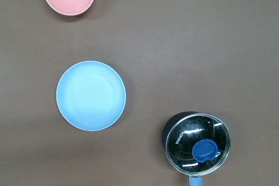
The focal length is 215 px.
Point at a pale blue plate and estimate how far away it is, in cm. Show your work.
Position in the image: (90, 95)
Endpoints: (56, 96), (126, 96)
Size in the image = 126 - 56 = 70 px
True size ≈ 19.9 cm
Distance = focal length · true size / size in the image = 215 · 19.9 / 70 = 61.1 cm
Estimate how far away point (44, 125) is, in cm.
64.7
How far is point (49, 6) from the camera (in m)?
0.59
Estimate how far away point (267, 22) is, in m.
0.58
